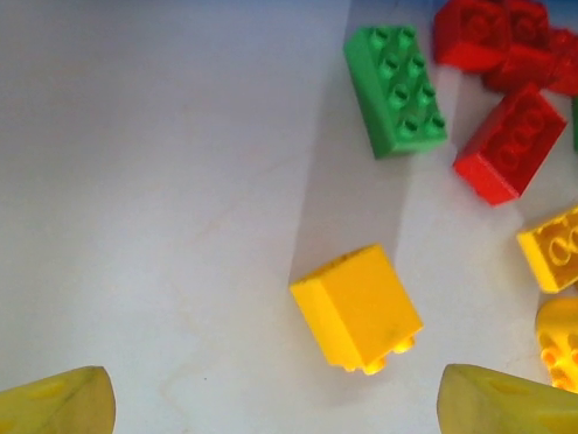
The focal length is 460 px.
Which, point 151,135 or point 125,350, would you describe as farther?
point 151,135

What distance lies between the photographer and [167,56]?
206mm

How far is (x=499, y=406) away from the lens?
7.3 centimetres

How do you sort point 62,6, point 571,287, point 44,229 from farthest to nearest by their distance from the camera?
point 571,287 → point 62,6 → point 44,229

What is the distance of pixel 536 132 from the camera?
0.816 ft

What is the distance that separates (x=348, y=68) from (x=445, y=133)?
0.196 ft

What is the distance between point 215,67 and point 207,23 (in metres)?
0.02

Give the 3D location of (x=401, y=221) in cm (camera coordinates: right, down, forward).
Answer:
(5.5, 0.2, 22.9)

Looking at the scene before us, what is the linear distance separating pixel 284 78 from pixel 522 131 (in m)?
0.13

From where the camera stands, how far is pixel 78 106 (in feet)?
0.61

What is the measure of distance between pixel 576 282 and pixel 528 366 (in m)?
0.06

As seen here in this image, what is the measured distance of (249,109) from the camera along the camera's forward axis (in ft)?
0.70

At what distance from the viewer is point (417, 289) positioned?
8.75 inches

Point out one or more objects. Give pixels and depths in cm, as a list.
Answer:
- yellow brick [357,308]: 17.4 cm

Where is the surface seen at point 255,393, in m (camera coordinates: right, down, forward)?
(-0.014, 0.071, 0.184)

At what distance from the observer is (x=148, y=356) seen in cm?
17.3

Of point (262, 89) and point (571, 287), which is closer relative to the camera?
point (262, 89)

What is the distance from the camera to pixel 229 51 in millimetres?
218
